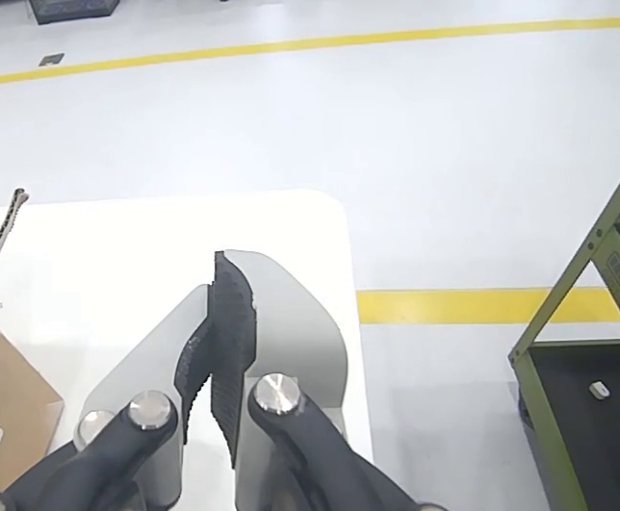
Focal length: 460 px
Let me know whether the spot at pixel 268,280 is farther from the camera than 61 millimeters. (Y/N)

Y

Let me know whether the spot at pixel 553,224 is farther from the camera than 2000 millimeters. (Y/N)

N

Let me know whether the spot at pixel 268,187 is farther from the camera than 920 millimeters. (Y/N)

Y

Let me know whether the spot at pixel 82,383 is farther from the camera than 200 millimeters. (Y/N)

Y

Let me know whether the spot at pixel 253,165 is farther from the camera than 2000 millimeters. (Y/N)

N

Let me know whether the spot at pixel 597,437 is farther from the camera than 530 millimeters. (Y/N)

Y

